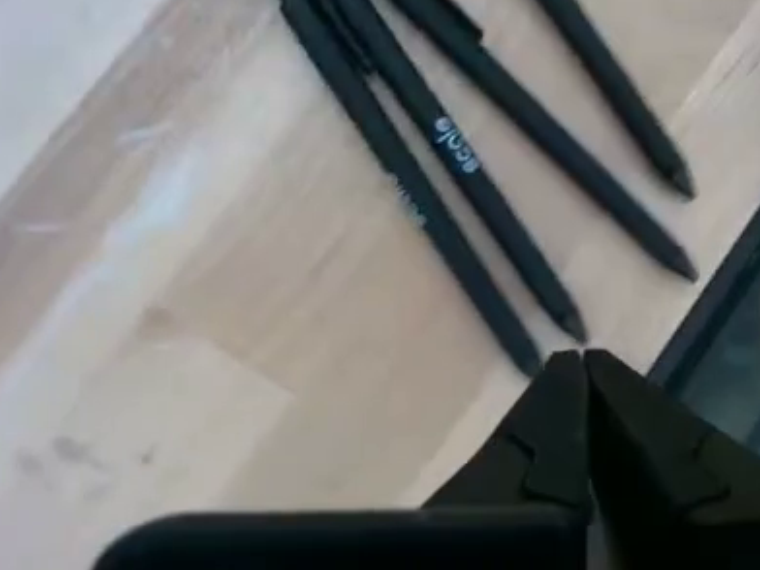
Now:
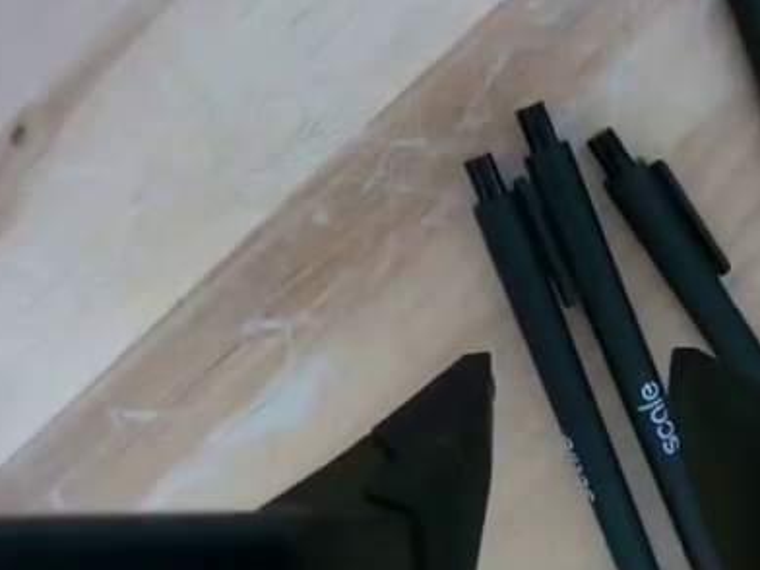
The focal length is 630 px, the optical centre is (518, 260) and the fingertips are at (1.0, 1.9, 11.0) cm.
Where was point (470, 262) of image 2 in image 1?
[290, 60]
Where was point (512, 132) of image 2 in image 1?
out of view
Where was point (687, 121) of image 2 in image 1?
out of view
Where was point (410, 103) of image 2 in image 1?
out of view
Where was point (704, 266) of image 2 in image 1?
[466, 34]
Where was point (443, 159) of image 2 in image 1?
out of view
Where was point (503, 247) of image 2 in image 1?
[308, 35]
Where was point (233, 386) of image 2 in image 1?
[117, 192]
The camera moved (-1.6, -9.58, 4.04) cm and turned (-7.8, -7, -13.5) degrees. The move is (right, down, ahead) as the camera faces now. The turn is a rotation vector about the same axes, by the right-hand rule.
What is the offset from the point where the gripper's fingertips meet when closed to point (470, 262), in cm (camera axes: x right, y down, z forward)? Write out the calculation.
Match in image 1: (290, 60)
Lens distortion: small
Corrected for the turn = (290, 60) rotated by (7.8, 7, 13.5) degrees = (426, -72)
Disparity in y = -72 - 262 = -334 px
Pixels from centre = -72 - 260 = -332 px
Depth = (focal length * move down - pixels from centre * move ahead) / disparity = (630 * (-9.58) - (-332) * 4.04) / (-334) = (-6035.4 - (-1341.28)) / (-334) = -4694.12 / (-334) = 14.1 cm
Right of the camera = (x - centre x) * depth / focal length = (470 - 518) * 14.1 / 630 = -1.1 cm
Down from the camera = (y - centre y) * depth / focal length = (262 - 260) * 14.1 / 630 = 0.0 cm
From the fingertips = (right, down, depth) - fingertips = (-1.1, 0.0, 14.1) - (1.0, 1.9, 11.0) = (-2.1, -1.9, 3.1) cm
Would closing now pinch that exact spot? no
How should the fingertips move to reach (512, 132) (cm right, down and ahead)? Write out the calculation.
Match in image 1: out of view, so can't triangulate
Estimated depth ≈ 13.5 cm
Right of the camera = (x - centre x) * depth / focal length = (512 - 518) * 13.5 / 630 = -0.1 cm
Down from the camera = (y - centre y) * depth / focal length = (132 - 260) * 13.5 / 630 = -2.7 cm
From the fingertips = (right, down, depth) - fingertips = (-0.1, -2.7, 13.5) - (1.0, 1.9, 11.0) = (-1.1, -4.6, 2.5) cm
Would closing now pinch that exact spot? no
